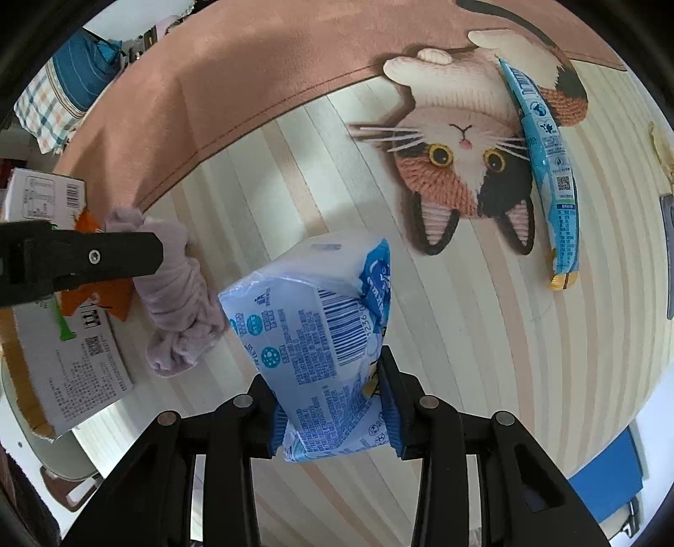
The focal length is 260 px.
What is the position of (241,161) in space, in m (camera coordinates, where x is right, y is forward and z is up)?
(-0.074, 0.181, 0.099)

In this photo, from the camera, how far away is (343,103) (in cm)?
16.5

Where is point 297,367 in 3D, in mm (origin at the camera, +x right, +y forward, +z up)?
(-11, 78, -26)

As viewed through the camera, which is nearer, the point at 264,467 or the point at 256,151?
the point at 256,151

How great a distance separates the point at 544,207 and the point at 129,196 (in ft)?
1.270

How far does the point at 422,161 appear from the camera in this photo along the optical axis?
16.4 centimetres

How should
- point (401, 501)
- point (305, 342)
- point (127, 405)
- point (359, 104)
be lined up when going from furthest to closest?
point (127, 405), point (401, 501), point (359, 104), point (305, 342)

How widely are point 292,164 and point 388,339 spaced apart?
146 millimetres

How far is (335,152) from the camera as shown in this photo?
17.1 centimetres

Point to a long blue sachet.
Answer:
(544,164)

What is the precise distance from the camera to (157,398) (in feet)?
0.743

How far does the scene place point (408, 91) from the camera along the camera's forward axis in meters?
0.157

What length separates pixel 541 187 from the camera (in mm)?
143

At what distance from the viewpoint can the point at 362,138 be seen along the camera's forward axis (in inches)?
6.59

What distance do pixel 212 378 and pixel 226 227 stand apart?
135 millimetres

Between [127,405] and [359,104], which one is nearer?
[359,104]

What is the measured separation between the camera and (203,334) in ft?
0.617

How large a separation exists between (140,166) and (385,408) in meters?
0.299
